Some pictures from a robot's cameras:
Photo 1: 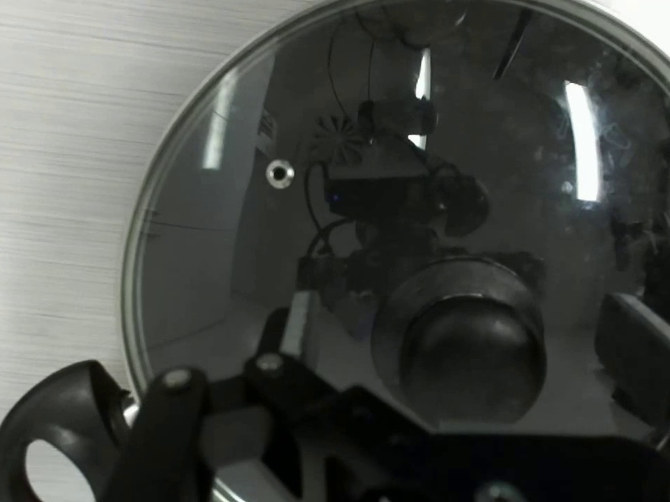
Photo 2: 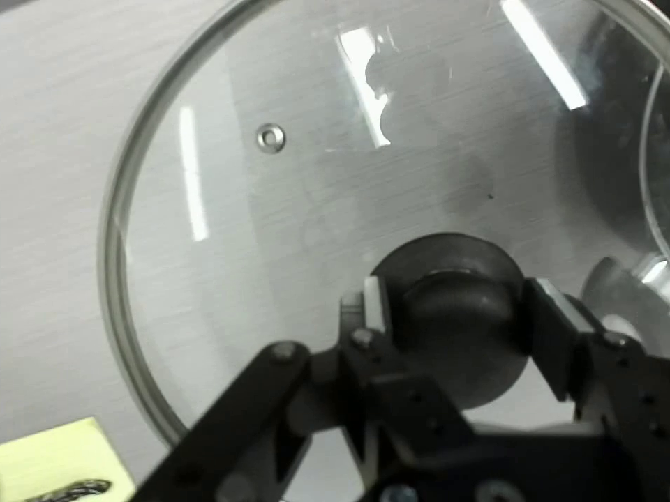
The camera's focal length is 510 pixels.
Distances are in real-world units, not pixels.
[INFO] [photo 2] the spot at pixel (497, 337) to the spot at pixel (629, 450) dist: 0.069 m
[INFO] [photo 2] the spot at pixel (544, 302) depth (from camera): 0.150 m
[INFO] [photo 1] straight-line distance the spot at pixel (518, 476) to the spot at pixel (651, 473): 0.020 m
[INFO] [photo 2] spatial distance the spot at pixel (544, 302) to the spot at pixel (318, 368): 0.073 m
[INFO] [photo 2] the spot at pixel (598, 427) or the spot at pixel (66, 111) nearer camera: the spot at pixel (598, 427)
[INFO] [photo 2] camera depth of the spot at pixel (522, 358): 0.154 m
